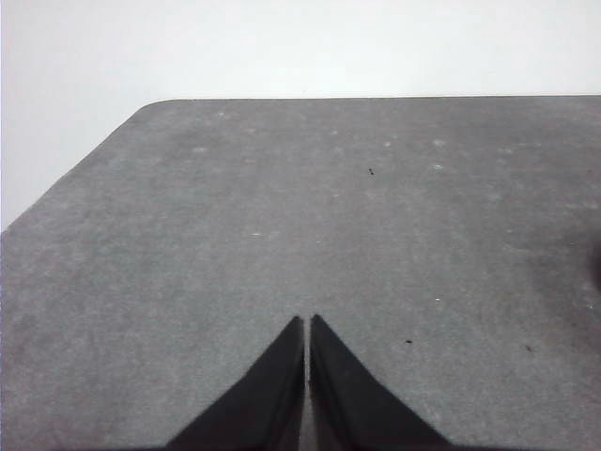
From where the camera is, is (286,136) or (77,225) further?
(286,136)

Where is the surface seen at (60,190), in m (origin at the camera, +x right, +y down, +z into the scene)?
(-0.257, -0.037, 0.446)

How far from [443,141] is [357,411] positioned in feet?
1.685

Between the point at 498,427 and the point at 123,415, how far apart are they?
0.647ft

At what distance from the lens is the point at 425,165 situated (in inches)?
19.04

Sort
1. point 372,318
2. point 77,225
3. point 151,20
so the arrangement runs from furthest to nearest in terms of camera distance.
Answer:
point 151,20 > point 77,225 > point 372,318

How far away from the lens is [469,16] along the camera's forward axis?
637mm

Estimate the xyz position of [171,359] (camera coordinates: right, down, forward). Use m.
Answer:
(-0.083, 0.081, 0.261)

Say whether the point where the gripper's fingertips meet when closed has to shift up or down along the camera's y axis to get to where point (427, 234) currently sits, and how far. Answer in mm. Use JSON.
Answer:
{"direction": "up", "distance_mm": 22}

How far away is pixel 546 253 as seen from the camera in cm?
34.4

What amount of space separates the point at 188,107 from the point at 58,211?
12.78 inches

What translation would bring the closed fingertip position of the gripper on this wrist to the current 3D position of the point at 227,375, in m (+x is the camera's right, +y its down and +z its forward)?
(-0.048, 0.058, 0.127)

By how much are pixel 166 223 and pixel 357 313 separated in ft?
0.656

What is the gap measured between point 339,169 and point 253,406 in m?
0.414

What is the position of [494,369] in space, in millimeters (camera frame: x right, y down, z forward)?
(109, 84, 251)

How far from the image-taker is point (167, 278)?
32.5 centimetres

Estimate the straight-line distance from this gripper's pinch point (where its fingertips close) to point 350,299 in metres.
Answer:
0.183

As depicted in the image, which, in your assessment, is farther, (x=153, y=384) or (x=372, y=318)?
(x=372, y=318)

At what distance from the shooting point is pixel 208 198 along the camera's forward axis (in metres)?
0.427

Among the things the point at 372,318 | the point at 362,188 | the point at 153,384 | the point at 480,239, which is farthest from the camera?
the point at 362,188

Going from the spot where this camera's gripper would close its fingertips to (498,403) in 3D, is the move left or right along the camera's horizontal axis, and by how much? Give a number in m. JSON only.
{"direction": "right", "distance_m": 0.102}

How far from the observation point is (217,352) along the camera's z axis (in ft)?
0.868

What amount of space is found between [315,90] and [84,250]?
1.497 feet

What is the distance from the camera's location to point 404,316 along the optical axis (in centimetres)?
28.8

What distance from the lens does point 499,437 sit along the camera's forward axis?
0.216m

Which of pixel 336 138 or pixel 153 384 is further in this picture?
pixel 336 138

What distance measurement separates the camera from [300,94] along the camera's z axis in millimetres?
692
